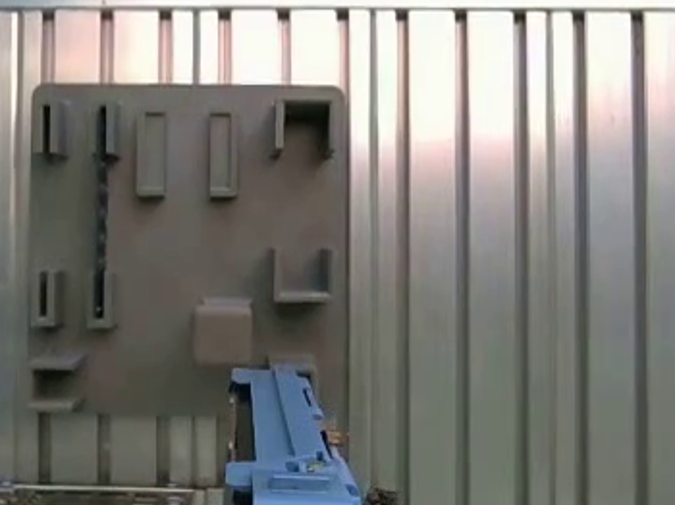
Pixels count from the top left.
Give the 3D distance separating point [602, 249] and point [629, 168]. I need it in m. Format: JSON

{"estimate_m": 0.057}

Give the 3D distance separating point [259, 79] and point [342, 419]. I need it in m. Format: JSON

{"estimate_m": 0.232}

What's the camera depth reading for point [502, 166]? I need it in m. Format: JSON

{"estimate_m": 0.524}

Estimate the camera's range to point [371, 58]. I need it in m. Format: JSON

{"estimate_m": 0.516}

Tell me the distance from the viewpoint to point [629, 168]. I need it in m. Format: JSON

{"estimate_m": 0.534}

